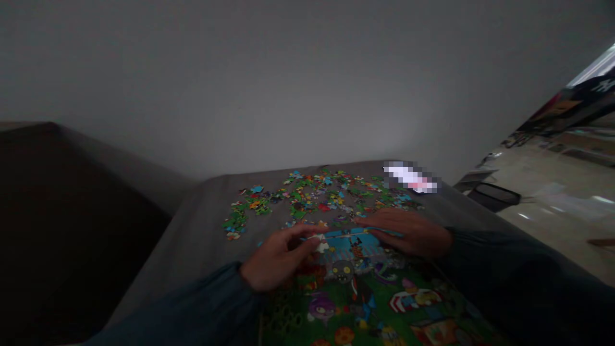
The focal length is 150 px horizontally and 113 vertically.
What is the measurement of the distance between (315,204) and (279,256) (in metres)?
0.193

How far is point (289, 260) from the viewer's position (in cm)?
18.7

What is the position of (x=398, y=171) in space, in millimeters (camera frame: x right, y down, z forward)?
(272, -11, 487)

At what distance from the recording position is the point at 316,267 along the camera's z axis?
9.80 inches

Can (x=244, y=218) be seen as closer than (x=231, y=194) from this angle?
Yes

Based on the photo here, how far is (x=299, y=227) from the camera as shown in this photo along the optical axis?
0.228 metres

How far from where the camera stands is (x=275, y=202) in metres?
0.369

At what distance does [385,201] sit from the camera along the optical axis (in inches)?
15.15

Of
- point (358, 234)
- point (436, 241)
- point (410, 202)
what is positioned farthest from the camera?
point (410, 202)

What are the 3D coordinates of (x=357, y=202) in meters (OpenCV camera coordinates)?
(0.113, 0.095, 0.380)

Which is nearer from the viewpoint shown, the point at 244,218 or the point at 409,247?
the point at 409,247

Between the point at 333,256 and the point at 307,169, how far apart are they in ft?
1.049

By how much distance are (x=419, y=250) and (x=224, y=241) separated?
0.319m

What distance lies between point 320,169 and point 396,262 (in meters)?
0.346

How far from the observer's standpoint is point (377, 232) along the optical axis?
0.251 metres

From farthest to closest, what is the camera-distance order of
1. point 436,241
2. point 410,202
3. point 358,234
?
1. point 410,202
2. point 358,234
3. point 436,241

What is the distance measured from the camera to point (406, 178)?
0.476 meters

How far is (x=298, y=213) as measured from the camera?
348mm

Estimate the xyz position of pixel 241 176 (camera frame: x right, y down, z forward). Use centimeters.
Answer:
(-21.3, 1.0, 46.9)

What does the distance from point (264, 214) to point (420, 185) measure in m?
0.444

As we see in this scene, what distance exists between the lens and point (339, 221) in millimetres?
331

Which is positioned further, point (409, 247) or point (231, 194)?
point (231, 194)

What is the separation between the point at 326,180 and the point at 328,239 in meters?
0.215
